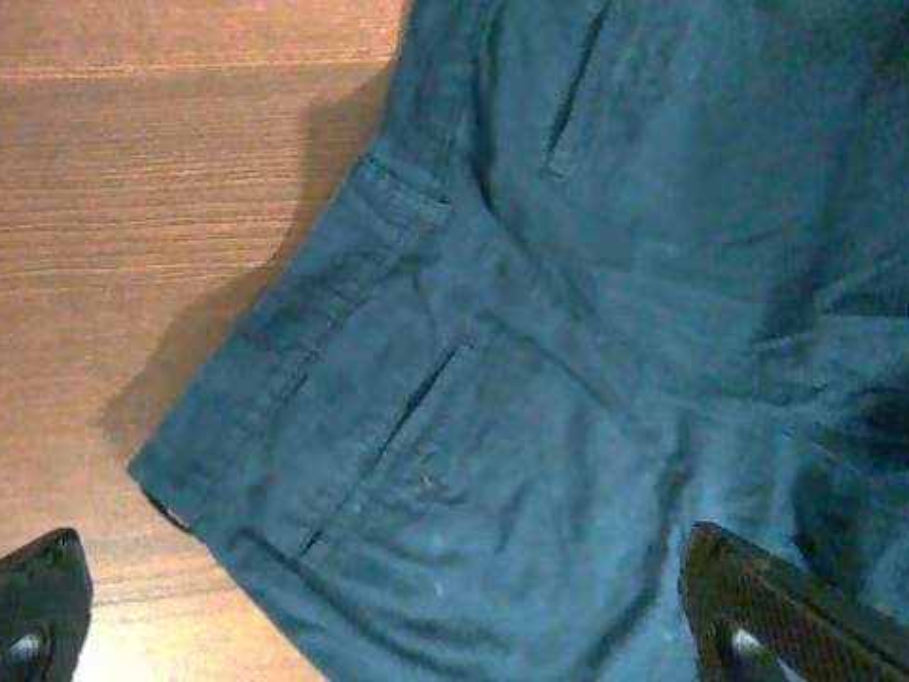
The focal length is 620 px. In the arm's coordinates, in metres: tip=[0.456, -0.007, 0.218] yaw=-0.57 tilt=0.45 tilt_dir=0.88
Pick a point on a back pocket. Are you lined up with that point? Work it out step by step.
Back pocket: pixel (578, 341)
Where the gripper would land: (363, 405)
Offset right in the image ≈ 0.116 m
Offset up in the image ≈ 0.034 m
Image right, in the arm's axes = (cos(yaw), sin(yaw)) = (cos(-0.57), sin(-0.57)) = (0.842, -0.540)
Image up, in the arm's axes = (-sin(yaw), cos(yaw)) = (0.540, 0.842)
Move = offset right * image right + offset up * image up = 0.116 * (0.842, -0.540) + 0.034 * (0.540, 0.842) = (0.116, -0.034) m
Goal = tip + move = (0.456, -0.007) + (0.116, -0.034) = (0.572, -0.041) m
Distance to move = sqrt(0.116^2 + (-0.034)^2) = 0.121 m
Lined up (within 0.02 m)? 0.121 >= 0.02, so no
